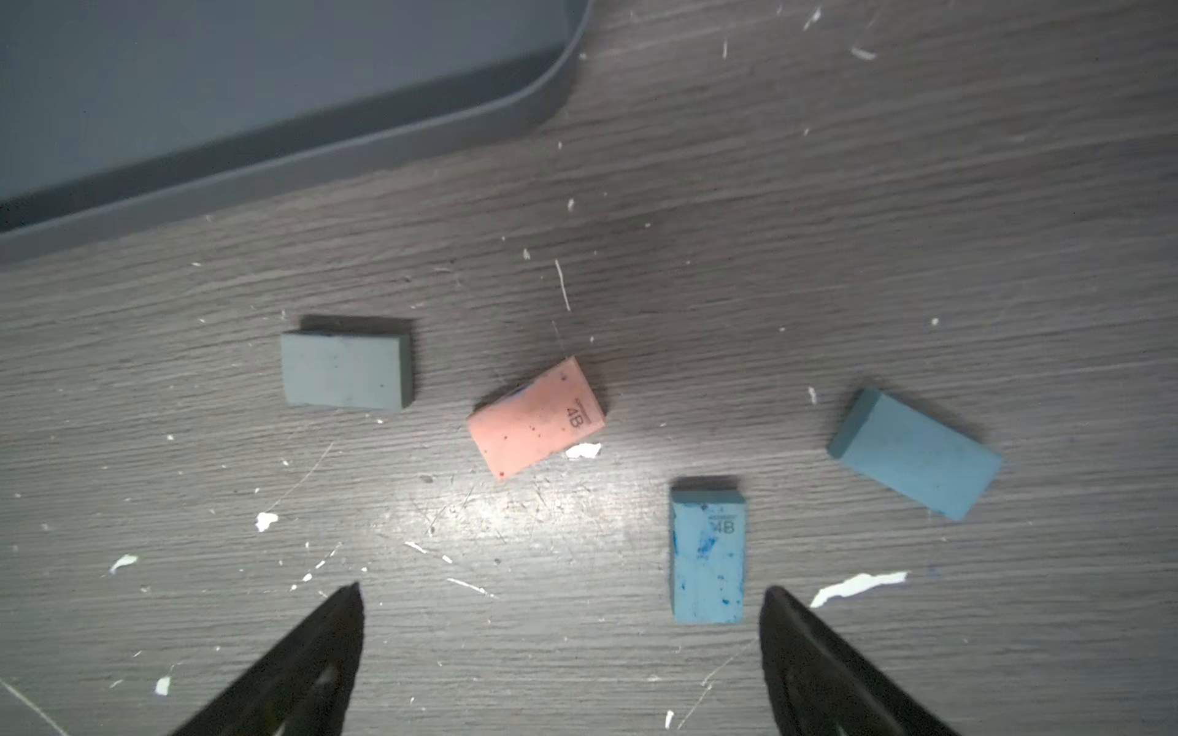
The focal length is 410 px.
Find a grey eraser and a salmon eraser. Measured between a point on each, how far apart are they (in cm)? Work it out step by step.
Grey eraser: at (341, 371), depth ≈ 14.8 cm
Salmon eraser: at (550, 412), depth ≈ 14.2 cm
Difference in the image plane ≈ 7.6 cm
Depth difference = 14.8 - 14.2 = 0.6 cm
Straight-line distance = √(difference in the image plane² + depth difference²) = √(7.6² + 0.6²) = 7.6 cm
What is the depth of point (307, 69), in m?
0.14
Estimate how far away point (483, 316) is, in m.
0.15
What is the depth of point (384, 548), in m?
0.17
